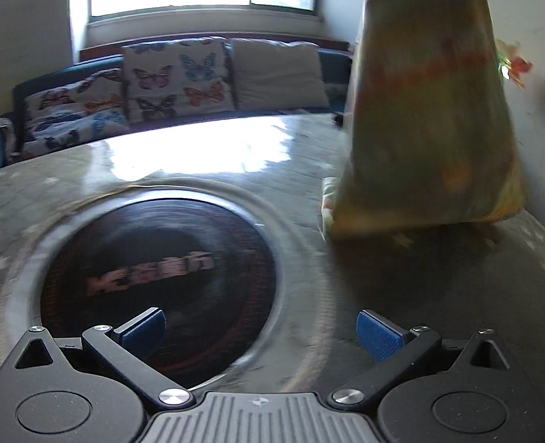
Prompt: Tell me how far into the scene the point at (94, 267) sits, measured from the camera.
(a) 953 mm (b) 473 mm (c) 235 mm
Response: (c)

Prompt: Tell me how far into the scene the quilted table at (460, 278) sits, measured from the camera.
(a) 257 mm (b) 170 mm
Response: (a)

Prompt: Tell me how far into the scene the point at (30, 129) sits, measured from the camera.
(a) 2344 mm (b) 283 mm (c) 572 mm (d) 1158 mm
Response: (d)

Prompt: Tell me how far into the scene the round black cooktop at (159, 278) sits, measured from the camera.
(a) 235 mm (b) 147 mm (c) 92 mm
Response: (a)

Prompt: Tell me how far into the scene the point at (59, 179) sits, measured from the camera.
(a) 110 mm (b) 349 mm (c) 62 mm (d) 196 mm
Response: (b)

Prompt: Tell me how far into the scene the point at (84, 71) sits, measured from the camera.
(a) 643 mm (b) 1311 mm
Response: (b)

